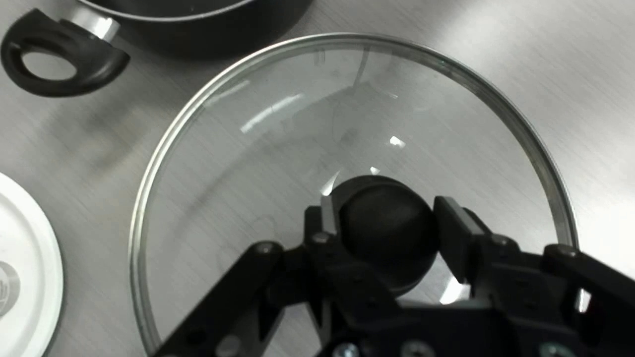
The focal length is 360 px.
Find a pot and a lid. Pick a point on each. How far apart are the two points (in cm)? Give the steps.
Pot: at (188, 29), depth: about 26.1 cm
Lid: at (245, 177), depth: about 34.6 cm
Gap in the image plane: about 10.9 cm
Depth gap = 34.6 - 26.1 = 8.5 cm
Total distance = sqrt(gap in the image plane^2 + depth gap^2) = sqrt(10.9^2 + 8.5^2) = 13.8 cm
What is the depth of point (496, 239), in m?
0.13
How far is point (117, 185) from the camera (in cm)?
35.2
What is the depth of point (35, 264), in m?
0.34
